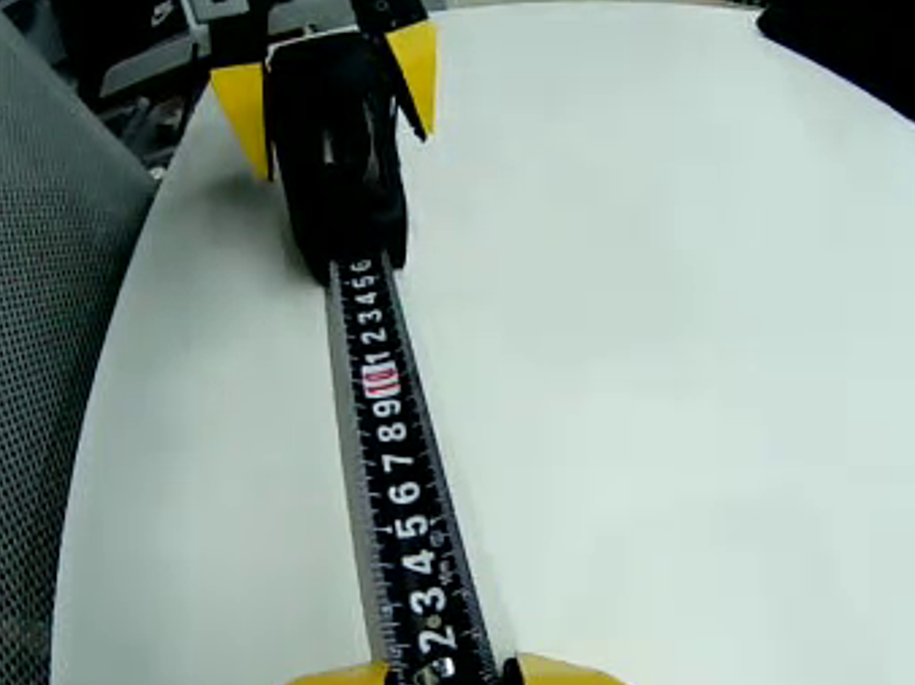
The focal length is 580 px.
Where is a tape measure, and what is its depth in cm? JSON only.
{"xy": [418, 580], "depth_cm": 13.5}
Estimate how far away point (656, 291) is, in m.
0.20
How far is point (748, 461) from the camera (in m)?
0.15
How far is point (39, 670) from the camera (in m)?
0.14
